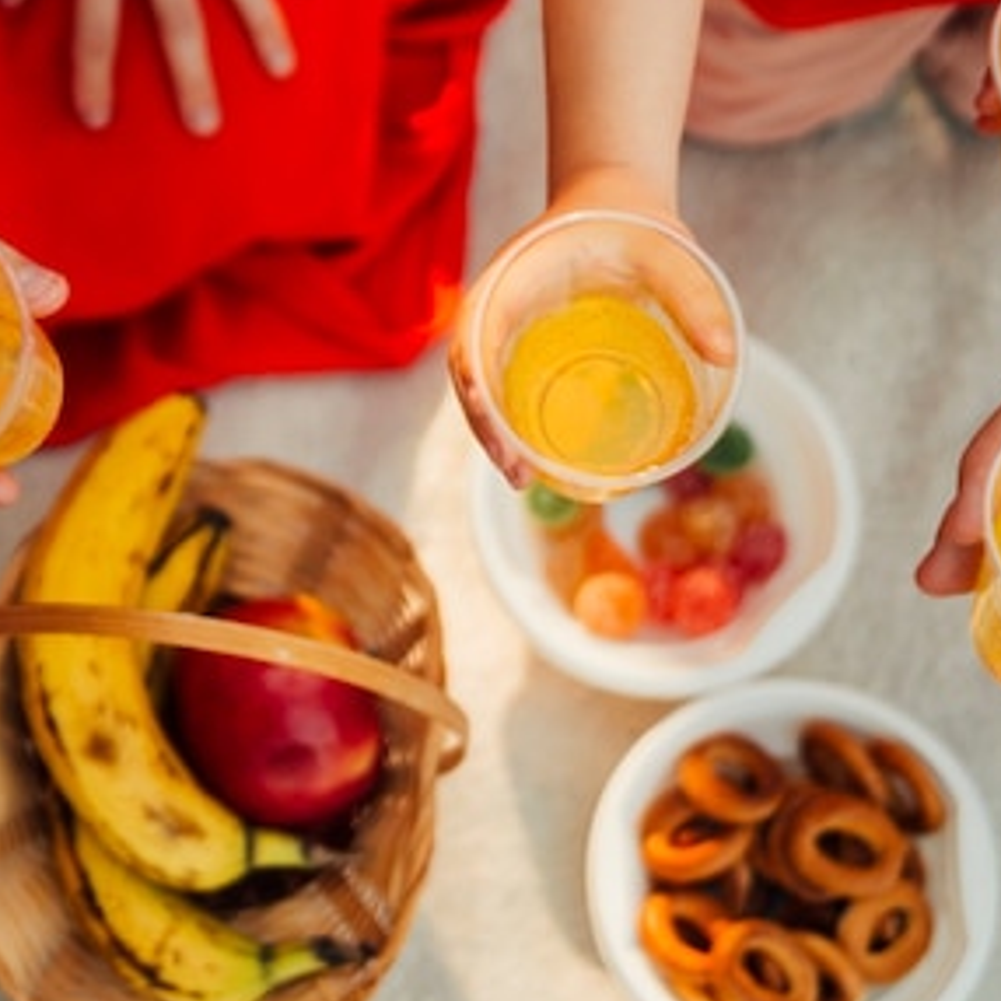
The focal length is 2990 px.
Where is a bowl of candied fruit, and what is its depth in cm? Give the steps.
Pixel: (687, 551)
Opposite edges: (519, 621), (855, 477)
Size in the image = √((855 - 519)² + (621 - 477)²) = 366 px
Real size ≈ 12.8 cm
Distance = focal length × real size / size in the image = 2990 × 12.8 / 366 = 104.6 cm
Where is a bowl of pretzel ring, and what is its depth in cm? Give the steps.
Pixel: (792, 883)
Opposite edges: (621, 764), (964, 999)
Size in the image = √((964 - 621)² + (999 - 764)²) = 416 px
Real size ≈ 14.1 cm
Distance = focal length × real size / size in the image = 2990 × 14.1 / 416 = 101.3 cm
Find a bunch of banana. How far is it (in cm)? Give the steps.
Pixel: (113, 670)
Opposite edges: (99, 435), (159, 883)
Size in the image = √((159 - 99)² + (883 - 435)²) = 452 px
Real size ≈ 14.6 cm
Distance = focal length × real size / size in the image = 2990 × 14.6 / 452 = 96.6 cm
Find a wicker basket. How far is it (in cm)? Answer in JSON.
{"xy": [330, 901], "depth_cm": 98.9}
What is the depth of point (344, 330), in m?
1.091
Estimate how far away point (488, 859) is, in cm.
107.0
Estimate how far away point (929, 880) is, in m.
1.024
